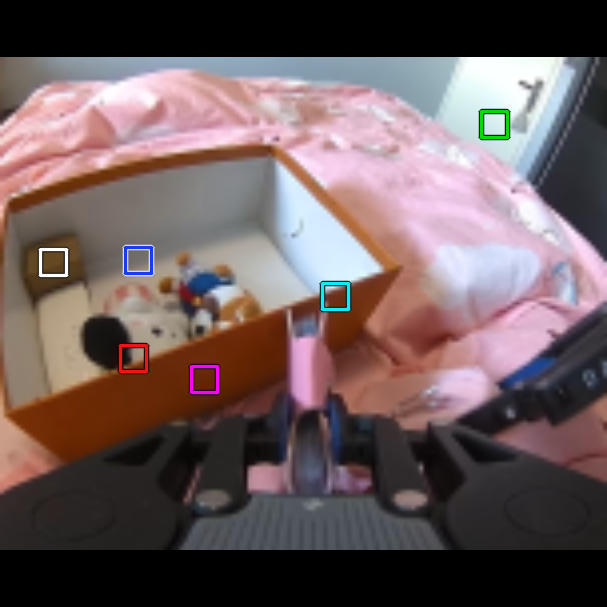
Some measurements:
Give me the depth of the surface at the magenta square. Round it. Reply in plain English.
The surface at the magenta square appears at a camera distance of 21 centimeters.
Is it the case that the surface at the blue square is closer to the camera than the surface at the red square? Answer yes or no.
No.
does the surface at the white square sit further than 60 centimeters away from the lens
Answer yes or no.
No.
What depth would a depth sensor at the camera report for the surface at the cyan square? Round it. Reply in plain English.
The range from the camera to the surface at the cyan square is 23 centimeters.
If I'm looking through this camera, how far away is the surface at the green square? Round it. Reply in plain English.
Along the camera's viewing axis, the surface at the green square is 179 centimeters out.
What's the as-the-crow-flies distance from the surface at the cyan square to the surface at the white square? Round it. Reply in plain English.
The straight-line distance between the surface at the cyan square and the surface at the white square is 25 centimeters.
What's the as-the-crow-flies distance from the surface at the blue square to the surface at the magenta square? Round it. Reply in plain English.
The distance of the surface at the blue square from the surface at the magenta square is about 20 centimeters.
